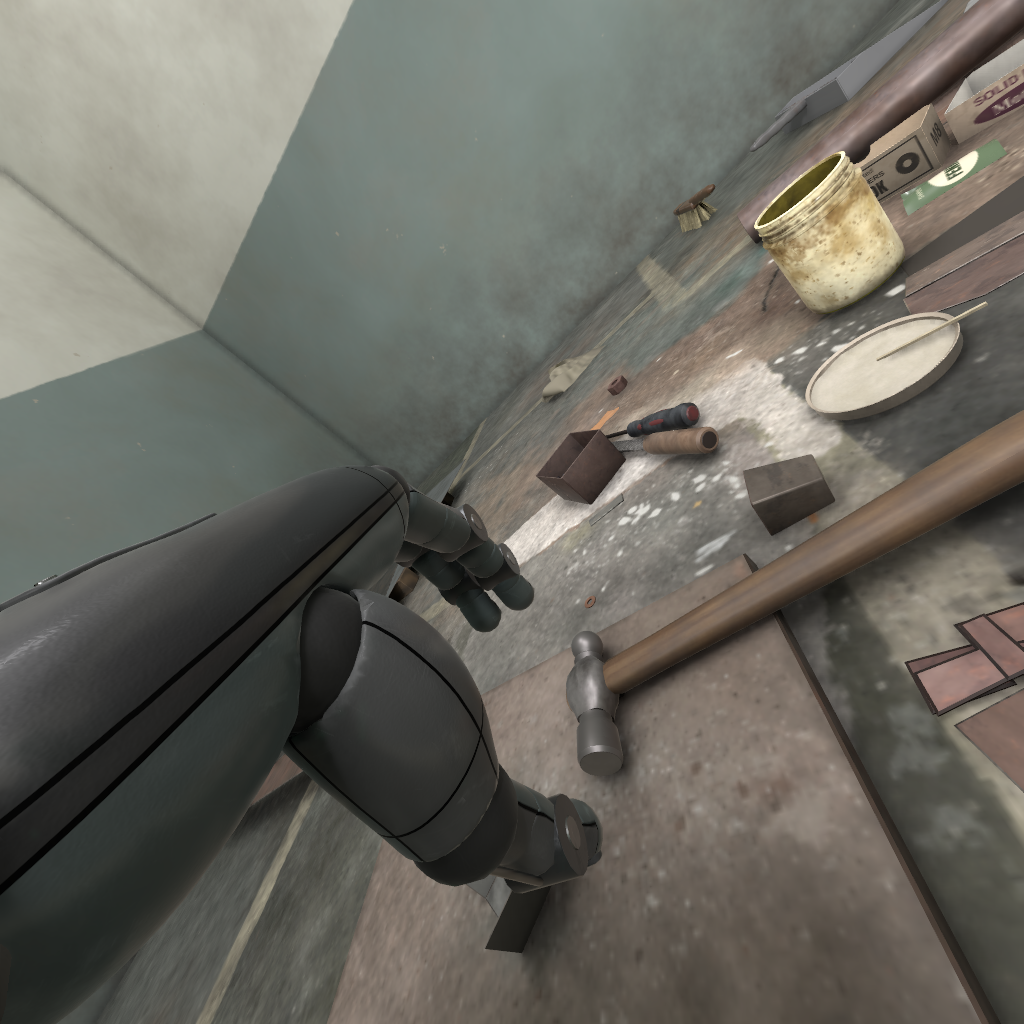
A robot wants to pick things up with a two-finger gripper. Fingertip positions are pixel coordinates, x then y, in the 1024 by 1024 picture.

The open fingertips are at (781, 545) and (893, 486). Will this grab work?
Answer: No

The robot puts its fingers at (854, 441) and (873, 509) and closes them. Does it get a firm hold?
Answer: No

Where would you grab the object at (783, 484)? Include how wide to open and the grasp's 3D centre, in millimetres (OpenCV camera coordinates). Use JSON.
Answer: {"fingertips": [[751, 524], [845, 466]], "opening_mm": 72, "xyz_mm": [209, -11, 338]}

